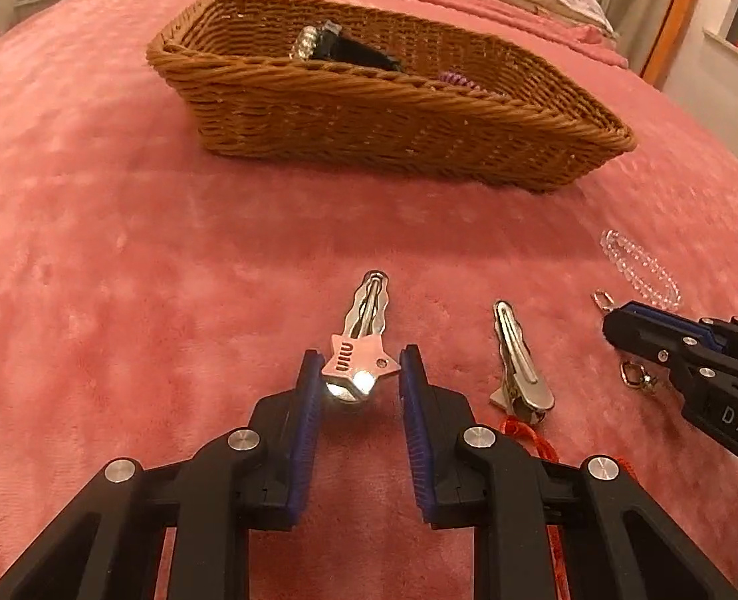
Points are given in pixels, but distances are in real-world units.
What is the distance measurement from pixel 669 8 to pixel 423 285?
2.264m

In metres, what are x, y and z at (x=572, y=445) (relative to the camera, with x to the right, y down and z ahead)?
(0.077, 0.057, 0.135)

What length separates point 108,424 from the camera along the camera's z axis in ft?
0.334

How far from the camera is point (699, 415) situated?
0.102 m

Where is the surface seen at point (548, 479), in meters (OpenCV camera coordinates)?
(0.036, 0.037, 0.072)

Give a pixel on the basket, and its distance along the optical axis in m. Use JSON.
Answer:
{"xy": [384, 134], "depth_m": 0.191}

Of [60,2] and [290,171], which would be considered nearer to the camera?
[290,171]

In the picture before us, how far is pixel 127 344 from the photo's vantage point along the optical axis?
0.120m

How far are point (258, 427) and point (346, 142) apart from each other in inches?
5.99

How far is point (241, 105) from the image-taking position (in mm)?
159

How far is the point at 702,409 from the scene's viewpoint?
4.01 inches

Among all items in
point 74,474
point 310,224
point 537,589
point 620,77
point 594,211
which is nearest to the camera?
point 537,589

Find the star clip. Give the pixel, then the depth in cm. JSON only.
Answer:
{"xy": [362, 353], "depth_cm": 12.5}

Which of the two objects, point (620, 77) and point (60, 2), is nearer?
point (60, 2)

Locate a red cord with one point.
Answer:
(537, 440)

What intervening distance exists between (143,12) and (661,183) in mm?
649

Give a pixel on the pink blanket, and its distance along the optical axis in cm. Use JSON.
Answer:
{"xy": [65, 253], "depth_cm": 13.4}

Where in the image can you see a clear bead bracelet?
(640, 270)

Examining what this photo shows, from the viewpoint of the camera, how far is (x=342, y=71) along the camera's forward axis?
5.96 inches

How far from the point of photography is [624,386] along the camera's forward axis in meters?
0.158

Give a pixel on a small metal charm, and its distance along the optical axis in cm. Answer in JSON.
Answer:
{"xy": [637, 376], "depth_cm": 16.2}

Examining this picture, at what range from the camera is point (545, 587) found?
45 mm

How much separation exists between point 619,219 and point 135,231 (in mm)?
302
